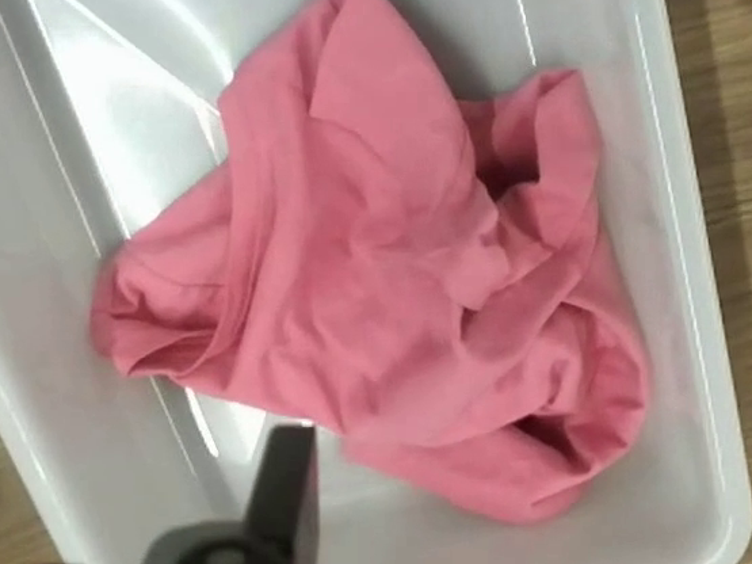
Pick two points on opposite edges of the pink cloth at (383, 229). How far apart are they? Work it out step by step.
Actual size ≈ 18.9 cm
Endpoints: (223, 166), (637, 331)
Size in pixels = √((637 - 223)² + (331 - 166)²) = 446 px
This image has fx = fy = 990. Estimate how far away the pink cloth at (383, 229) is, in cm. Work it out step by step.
Distance = focal length · actual size / size in pixels = 990 · 18.9 / 446 = 42.0 cm
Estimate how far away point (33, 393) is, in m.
0.38
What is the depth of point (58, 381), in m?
0.40
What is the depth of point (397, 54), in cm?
39.1
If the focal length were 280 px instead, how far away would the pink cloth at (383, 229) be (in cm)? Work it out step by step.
Distance = focal length · actual size / size in pixels = 280 · 18.9 / 446 = 11.9 cm
